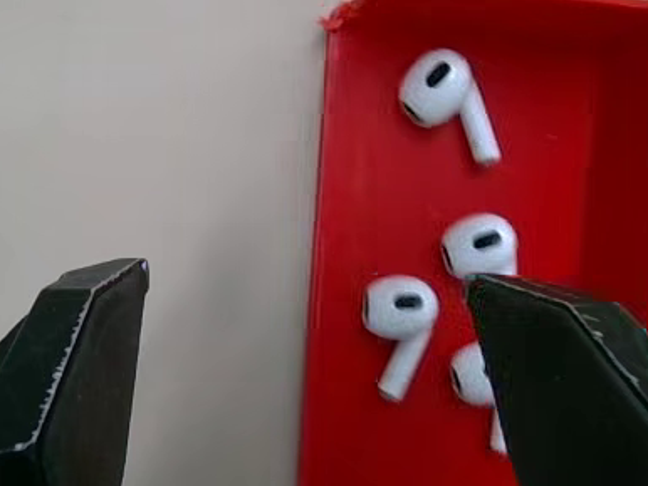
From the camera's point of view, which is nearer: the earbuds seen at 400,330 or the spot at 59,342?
The spot at 59,342, by the look of it.

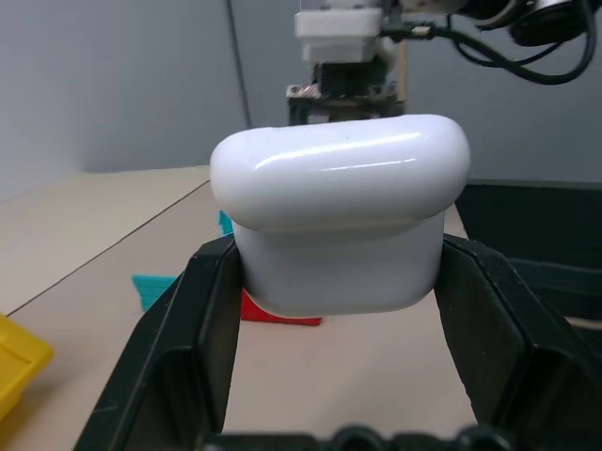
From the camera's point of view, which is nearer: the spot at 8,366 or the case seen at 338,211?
The case seen at 338,211, by the look of it.

